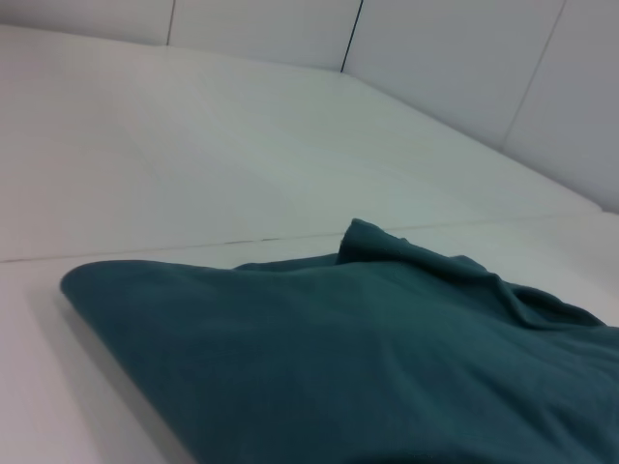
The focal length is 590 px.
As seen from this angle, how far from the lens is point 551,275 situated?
1.779ft

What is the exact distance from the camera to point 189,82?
0.787 meters

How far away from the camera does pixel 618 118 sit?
0.819 metres

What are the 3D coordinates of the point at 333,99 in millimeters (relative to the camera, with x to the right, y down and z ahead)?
(49, -222, 955)

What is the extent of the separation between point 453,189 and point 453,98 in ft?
1.216

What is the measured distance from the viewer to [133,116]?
0.607 metres

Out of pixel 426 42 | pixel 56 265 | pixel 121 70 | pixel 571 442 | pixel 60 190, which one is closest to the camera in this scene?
pixel 571 442

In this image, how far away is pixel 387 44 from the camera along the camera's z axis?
109.4 cm

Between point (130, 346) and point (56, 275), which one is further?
point (56, 275)

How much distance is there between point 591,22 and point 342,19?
44.7cm

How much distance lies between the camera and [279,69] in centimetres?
103.3

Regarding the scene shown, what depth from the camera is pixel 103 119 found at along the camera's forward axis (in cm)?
57.7

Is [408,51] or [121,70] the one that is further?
[408,51]

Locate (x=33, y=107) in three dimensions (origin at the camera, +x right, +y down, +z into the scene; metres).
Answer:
(-0.250, -0.119, 0.553)

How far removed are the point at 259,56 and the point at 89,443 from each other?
2.964 feet

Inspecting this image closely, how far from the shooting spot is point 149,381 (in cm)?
26.6

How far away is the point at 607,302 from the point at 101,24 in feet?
2.462

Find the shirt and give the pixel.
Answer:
(387, 367)
